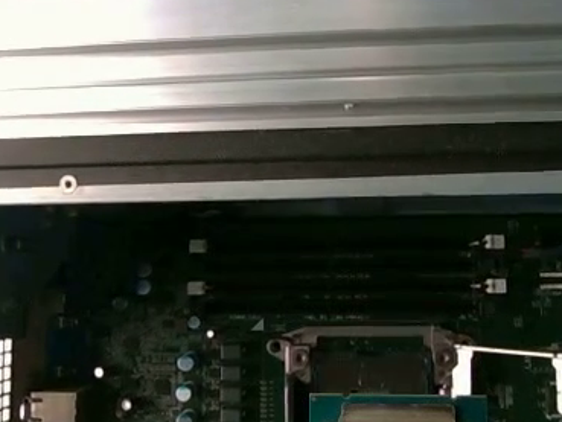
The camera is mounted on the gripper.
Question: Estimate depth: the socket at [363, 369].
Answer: about 11.8 inches

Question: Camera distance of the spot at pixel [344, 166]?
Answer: about 5.8 inches

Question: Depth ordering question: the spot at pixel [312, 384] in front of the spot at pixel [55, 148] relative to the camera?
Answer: no

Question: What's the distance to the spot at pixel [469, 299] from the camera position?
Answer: about 11.7 inches

